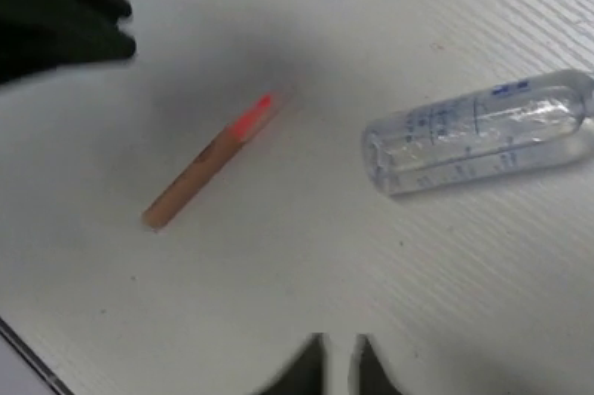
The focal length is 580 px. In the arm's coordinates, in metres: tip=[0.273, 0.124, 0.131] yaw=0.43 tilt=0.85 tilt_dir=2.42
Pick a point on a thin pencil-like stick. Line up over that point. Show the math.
Thin pencil-like stick: at (238, 132)
Spot straight below the gripper: (464, 288)
Gap right in the image: about -0.117 m
Gap up in the image: about 0.071 m
Image right, in the arm's axes = (cos(yaw), sin(yaw)) = (cos(0.43), sin(0.43)) = (0.909, 0.417)
Image up, in the arm's axes = (-sin(yaw), cos(yaw)) = (-0.417, 0.909)
Move = gap right * image right + gap up * image up = -0.117 * (0.909, 0.417) + 0.071 * (-0.417, 0.909) = (-0.136, 0.016) m
Goal = tip + move = (0.273, 0.124) + (-0.136, 0.016) = (0.137, 0.140) m
Distance to move = sqrt((-0.136)^2 + 0.016^2) = 0.137 m
Lined up already (within 0.02 m)? 0.137 >= 0.02, so no
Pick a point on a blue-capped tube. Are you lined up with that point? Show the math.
Blue-capped tube: at (545, 121)
Spot straight below the gripper: (464, 288)
Gap right in the image: about 0.035 m
Gap up in the image: about 0.067 m
Image right, in the arm's axes = (cos(yaw), sin(yaw)) = (cos(0.43), sin(0.43)) = (0.909, 0.417)
Image up, in the arm's axes = (-sin(yaw), cos(yaw)) = (-0.417, 0.909)
Move = gap right * image right + gap up * image up = 0.035 * (0.909, 0.417) + 0.067 * (-0.417, 0.909) = (0.004, 0.075) m
Goal = tip + move = (0.273, 0.124) + (0.004, 0.075) = (0.277, 0.199) m
Distance to move = sqrt(0.004^2 + 0.075^2) = 0.075 m
Lined up (within 0.02 m)? 0.075 >= 0.02, so no
